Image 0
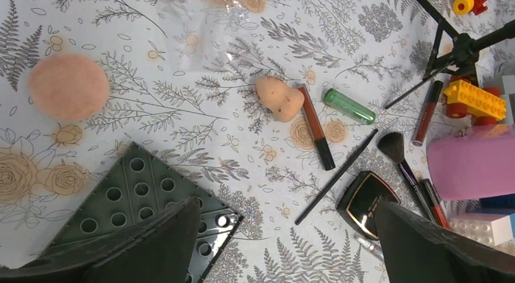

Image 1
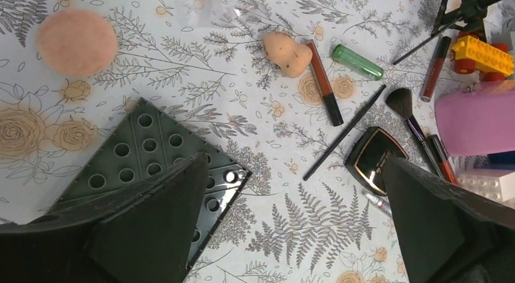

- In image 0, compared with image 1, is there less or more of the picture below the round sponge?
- Less.
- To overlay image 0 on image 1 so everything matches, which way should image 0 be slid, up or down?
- Up.
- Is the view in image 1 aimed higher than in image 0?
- No.
